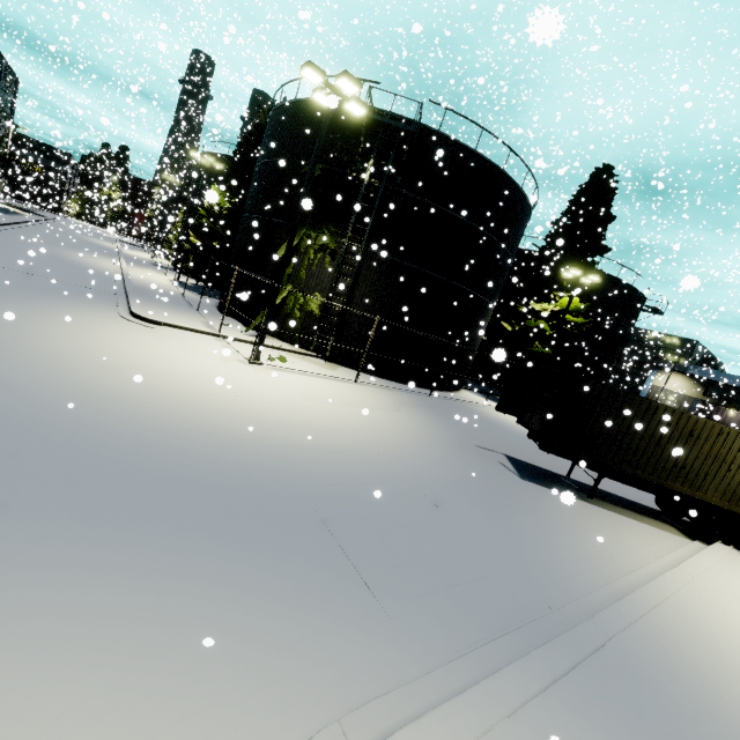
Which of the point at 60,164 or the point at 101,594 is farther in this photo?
the point at 60,164

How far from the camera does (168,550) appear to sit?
4574mm

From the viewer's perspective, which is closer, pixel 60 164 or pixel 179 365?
pixel 179 365

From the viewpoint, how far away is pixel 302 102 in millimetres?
19109

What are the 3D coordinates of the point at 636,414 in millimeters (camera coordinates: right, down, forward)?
(8205, 1370, 11391)

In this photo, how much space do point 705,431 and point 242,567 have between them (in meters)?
13.6

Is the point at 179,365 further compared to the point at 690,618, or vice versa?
the point at 179,365

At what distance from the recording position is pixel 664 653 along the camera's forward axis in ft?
18.0

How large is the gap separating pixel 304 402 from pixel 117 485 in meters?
6.77

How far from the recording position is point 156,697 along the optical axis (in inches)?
122

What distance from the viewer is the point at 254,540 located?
207 inches

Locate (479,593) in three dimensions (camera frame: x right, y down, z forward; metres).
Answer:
(1.71, 3.51, 5.80)

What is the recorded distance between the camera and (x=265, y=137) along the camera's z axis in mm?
22062

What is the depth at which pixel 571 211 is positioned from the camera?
89.4ft

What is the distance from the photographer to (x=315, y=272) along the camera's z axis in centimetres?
1892

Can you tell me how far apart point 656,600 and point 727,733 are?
2.59 m

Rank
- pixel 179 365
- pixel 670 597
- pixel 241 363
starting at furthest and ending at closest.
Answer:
pixel 241 363 → pixel 179 365 → pixel 670 597

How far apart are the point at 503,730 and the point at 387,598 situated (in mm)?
1854

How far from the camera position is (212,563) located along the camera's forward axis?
461cm

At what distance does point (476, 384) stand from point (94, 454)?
94.3 ft

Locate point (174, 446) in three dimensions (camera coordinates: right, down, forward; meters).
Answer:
(-3.65, 1.43, 6.88)

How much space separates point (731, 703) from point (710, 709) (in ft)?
1.87

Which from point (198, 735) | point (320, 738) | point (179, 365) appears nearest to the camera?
point (198, 735)
